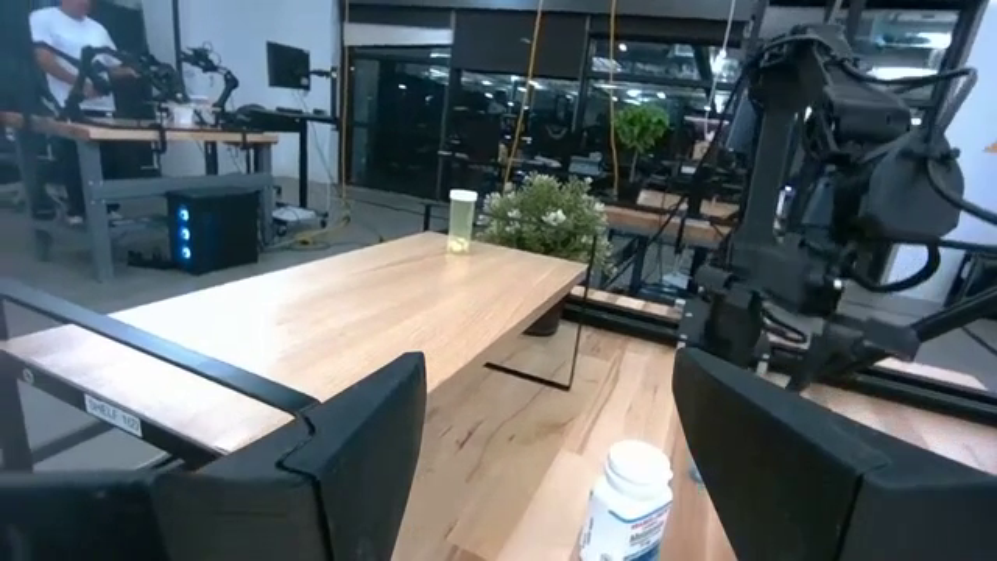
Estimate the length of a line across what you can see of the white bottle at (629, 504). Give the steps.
Actual span ≈ 4.9 cm
Edges: (590, 495), (667, 514)
Apparent span = sqrt((667 - 590)^2 + (514 - 495)^2) = 79 px
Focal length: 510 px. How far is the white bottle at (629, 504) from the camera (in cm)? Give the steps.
Distance from the camera = focal length * actual span / apparent span = 510 * 4.9 / 79 = 31.6 cm
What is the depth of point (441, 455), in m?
0.44
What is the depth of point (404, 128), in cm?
444.3
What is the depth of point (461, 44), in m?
4.18
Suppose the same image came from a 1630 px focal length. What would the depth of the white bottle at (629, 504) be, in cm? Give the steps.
Distance from the camera = focal length * actual span / apparent span = 1630 * 4.9 / 79 = 101.1 cm
